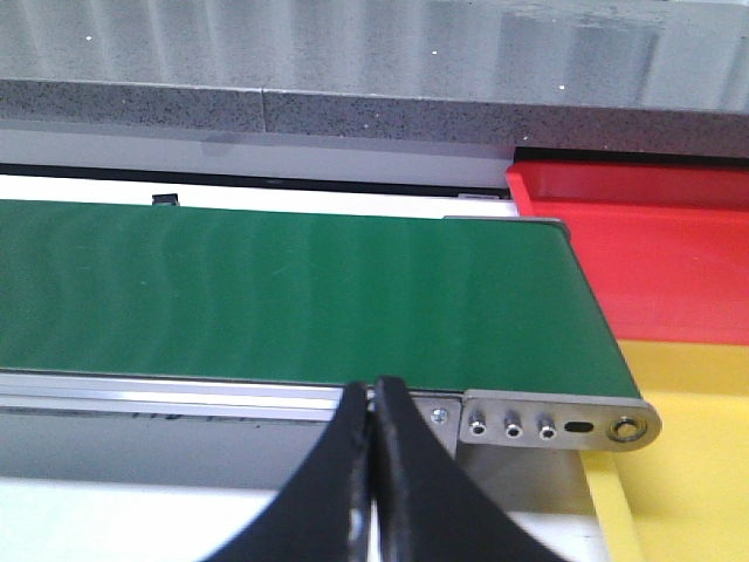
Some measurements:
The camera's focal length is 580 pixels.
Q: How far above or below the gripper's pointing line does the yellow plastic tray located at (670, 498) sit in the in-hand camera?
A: 5.1 in down
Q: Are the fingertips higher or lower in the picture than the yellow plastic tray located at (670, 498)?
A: higher
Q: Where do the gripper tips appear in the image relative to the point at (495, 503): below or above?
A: above
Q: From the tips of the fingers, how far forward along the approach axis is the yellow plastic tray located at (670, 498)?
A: 4.9 in
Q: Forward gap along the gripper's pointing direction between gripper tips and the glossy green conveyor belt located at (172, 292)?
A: 6.8 in
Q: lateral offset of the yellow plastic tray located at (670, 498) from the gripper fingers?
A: 5.5 in right
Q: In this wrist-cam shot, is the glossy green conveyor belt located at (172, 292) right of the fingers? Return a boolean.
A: false
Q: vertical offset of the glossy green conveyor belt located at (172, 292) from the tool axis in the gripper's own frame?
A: 1.7 in down
